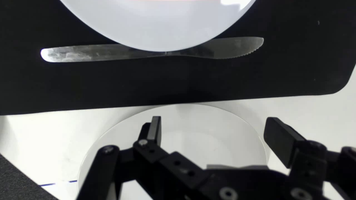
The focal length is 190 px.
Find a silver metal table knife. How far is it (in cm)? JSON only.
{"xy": [133, 53], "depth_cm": 18.7}
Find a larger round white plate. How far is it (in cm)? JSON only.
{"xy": [194, 138], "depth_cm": 23.8}
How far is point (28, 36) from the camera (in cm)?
16.9
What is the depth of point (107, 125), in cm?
22.1
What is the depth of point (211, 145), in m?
0.246
